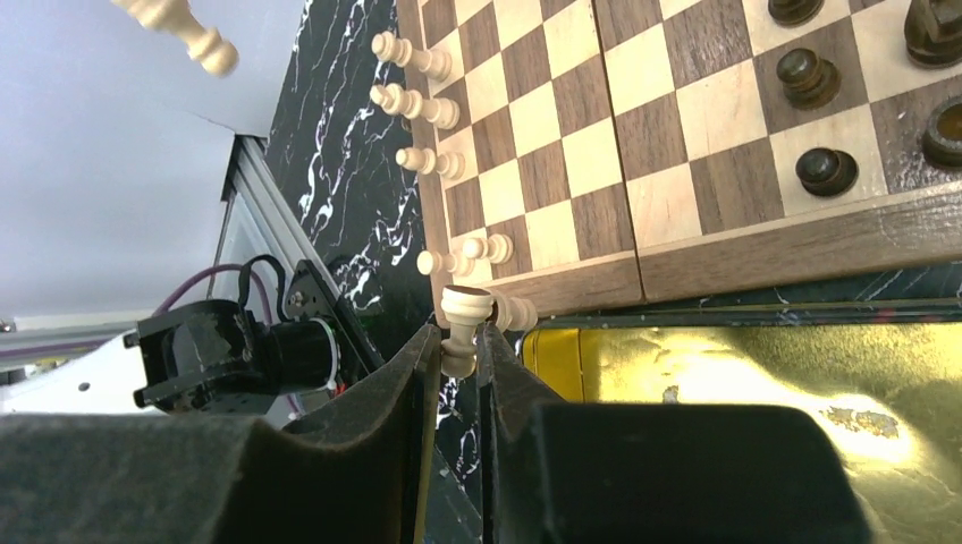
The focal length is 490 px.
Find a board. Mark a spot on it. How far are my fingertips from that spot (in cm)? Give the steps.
Where the fingertips would meet: at (455, 335), depth ≈ 14.9 cm
Board: at (730, 229), depth ≈ 18.9 cm
Forward = object depth − fingertip depth = 18.9 − 14.9 = 4.0 cm
Right of the fingertips ≈ 10.4 cm
Down from the fingertips ≈ -3.6 cm
Straight-line distance = √(forward² + right² + down²) = √(4.0² + 10.4² + (-3.6)²) = 11.7 cm
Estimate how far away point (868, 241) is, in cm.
15.9
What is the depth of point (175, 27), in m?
0.133
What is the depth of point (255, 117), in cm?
59.7
